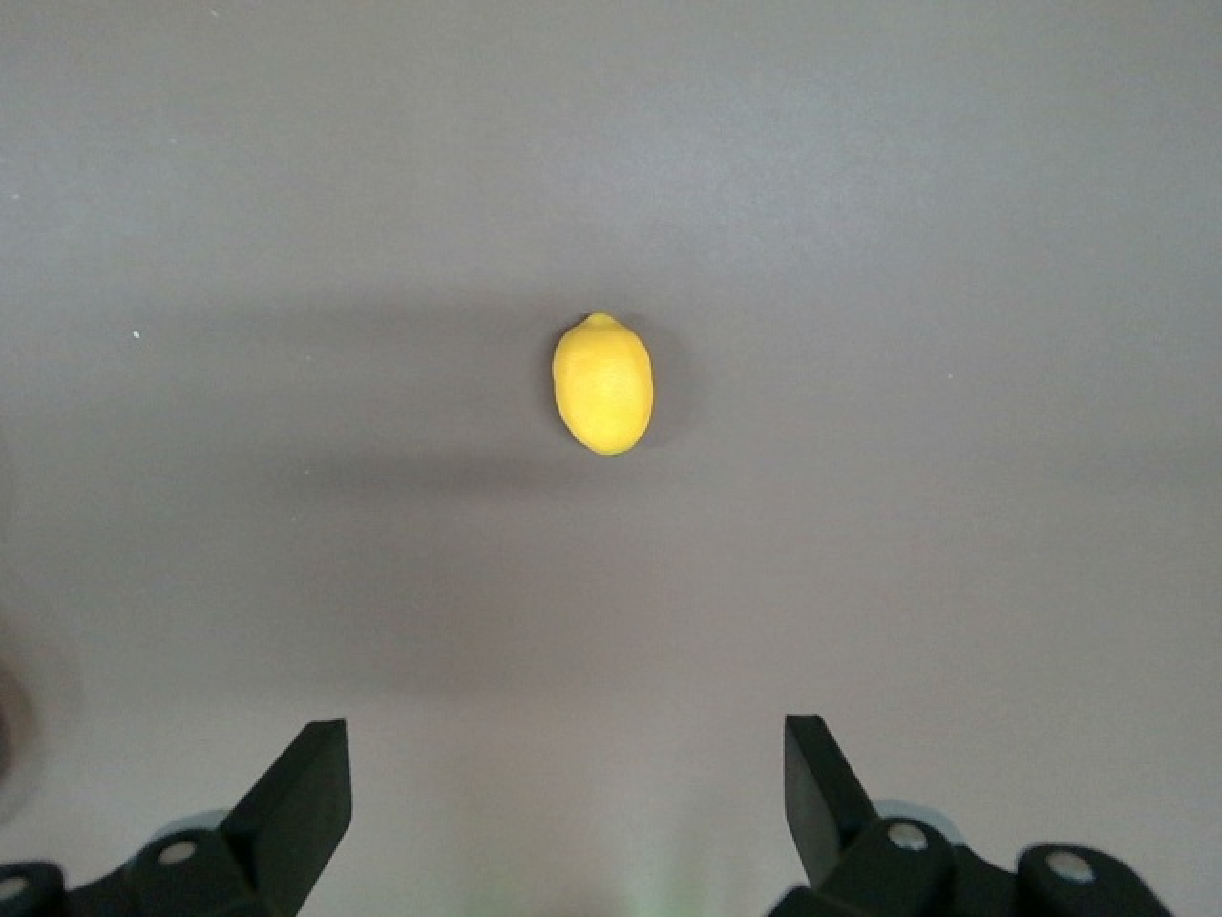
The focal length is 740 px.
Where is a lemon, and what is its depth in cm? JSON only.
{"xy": [600, 363], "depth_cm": 45.2}
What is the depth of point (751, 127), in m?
0.458
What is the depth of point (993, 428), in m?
0.513
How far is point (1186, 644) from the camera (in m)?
0.561
